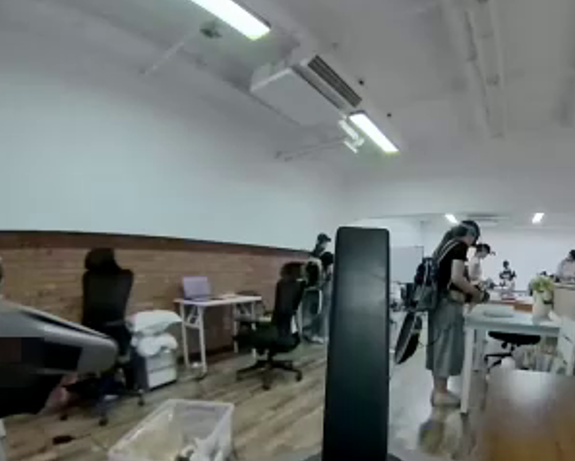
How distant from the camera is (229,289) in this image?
3.659 metres

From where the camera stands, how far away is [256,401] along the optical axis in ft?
7.033

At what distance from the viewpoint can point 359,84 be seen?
3378 millimetres

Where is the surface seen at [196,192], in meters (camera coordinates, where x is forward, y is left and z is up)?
(3.461, 1.040, 0.445)

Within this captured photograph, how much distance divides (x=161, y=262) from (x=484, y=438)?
127.92 inches

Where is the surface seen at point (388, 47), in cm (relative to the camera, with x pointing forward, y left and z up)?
(280.8, -93.7, 194.3)

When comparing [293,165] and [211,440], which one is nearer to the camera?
[211,440]

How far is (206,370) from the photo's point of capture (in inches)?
113.63

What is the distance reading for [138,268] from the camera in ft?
9.690

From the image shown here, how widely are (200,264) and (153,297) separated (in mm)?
650

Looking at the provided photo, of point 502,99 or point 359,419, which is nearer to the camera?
point 359,419

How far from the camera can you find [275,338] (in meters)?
2.589

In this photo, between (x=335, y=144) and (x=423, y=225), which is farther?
(x=423, y=225)

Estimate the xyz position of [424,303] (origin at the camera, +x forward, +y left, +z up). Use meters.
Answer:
(1.871, -0.970, -0.494)

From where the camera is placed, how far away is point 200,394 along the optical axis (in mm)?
2325

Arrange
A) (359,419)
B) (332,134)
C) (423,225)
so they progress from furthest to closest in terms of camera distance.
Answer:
(423,225) → (332,134) → (359,419)

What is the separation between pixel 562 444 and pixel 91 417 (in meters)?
2.785

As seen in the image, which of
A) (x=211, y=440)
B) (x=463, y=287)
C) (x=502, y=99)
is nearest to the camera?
(x=211, y=440)

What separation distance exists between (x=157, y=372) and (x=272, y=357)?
1110 millimetres

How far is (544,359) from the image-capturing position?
1090mm

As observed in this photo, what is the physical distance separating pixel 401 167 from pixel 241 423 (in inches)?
178.10

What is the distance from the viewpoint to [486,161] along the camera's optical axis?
3.971m

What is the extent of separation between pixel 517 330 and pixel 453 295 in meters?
0.512
